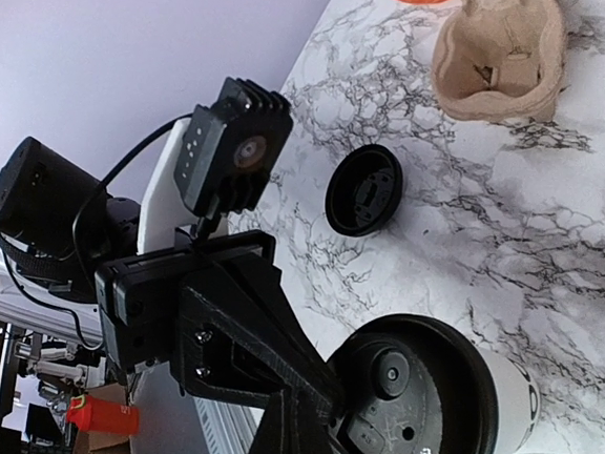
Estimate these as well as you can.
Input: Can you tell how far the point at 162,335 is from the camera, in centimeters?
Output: 15.2 cm.
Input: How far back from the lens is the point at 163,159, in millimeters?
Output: 142 mm.
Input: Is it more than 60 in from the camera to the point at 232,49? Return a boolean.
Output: False
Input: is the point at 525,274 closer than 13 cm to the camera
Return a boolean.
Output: False
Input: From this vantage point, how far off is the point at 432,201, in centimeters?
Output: 28.4 cm.
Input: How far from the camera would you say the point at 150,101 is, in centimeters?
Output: 59.4 cm.
